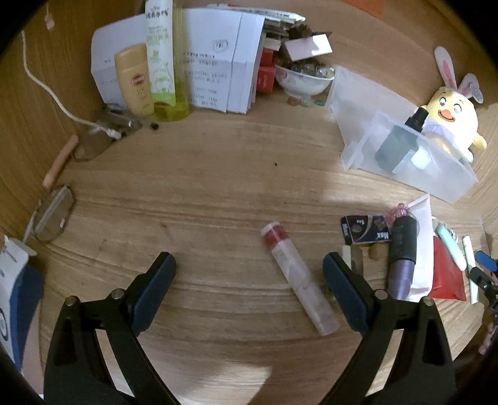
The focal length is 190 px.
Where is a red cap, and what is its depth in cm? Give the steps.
Location: (276, 236)
Edge pixels: (266, 225), (278, 242)
Apparent span = sqrt((278 - 266)^2 + (242 - 225)^2) = 21 px
True span ≈ 1.4 cm
Depth = focal length * true span / apparent span = 190 * 1.4 / 21 = 12.7 cm
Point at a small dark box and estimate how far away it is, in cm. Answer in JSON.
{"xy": [366, 234], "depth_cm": 13.4}
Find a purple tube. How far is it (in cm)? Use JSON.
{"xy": [401, 259], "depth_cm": 10.8}
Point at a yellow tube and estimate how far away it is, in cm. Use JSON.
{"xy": [134, 78], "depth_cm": 15.6}
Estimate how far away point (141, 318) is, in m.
0.06
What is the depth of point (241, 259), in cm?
12.3
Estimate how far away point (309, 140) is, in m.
0.21
